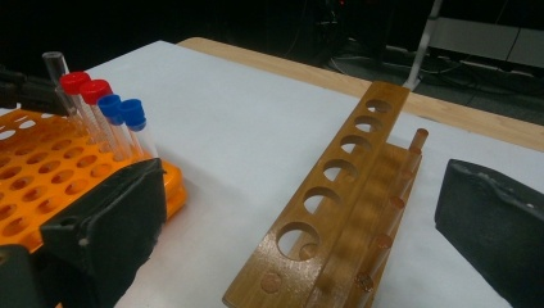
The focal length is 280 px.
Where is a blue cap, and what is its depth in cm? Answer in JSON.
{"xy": [108, 103], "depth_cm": 20.1}
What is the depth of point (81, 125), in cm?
27.4
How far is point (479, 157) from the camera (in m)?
0.313
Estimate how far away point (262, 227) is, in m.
0.253
